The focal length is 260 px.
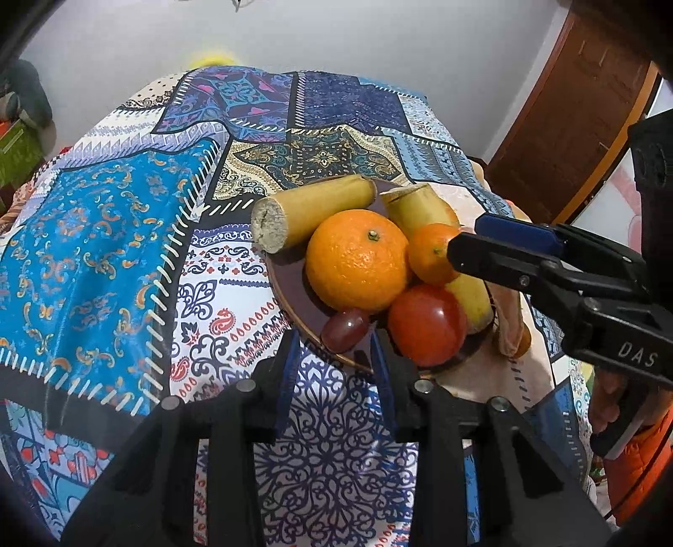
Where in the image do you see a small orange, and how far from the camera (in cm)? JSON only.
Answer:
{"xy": [431, 253], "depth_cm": 12.7}

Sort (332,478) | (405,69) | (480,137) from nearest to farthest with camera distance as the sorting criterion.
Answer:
(332,478) < (405,69) < (480,137)

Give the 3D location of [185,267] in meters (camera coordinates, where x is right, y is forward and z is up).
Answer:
(-0.104, 0.156, 0.003)

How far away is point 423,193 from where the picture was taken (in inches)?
5.94

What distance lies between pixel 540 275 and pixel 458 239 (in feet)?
0.133

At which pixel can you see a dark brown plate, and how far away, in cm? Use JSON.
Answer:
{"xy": [290, 290], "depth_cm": 15.4}

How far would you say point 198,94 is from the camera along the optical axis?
264mm

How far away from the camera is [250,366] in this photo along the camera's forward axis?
0.134m

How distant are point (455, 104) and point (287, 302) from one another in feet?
6.002

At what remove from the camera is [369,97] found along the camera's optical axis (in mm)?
405

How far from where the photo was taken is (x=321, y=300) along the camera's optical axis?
160 mm

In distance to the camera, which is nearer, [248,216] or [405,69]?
[248,216]

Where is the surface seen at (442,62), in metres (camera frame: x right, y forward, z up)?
(0.605, 1.040, 1.203)

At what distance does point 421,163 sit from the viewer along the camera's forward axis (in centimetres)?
36.2

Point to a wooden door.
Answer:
[581, 110]

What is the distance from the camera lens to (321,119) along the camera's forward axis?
351mm

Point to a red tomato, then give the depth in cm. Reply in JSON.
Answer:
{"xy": [427, 324], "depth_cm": 12.8}

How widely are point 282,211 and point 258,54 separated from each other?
3.823 feet

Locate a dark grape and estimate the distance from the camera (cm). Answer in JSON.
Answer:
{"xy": [345, 330], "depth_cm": 13.3}

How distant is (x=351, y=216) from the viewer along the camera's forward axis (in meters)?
0.148

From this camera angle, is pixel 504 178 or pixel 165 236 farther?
pixel 504 178

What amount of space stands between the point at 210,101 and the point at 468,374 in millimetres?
415
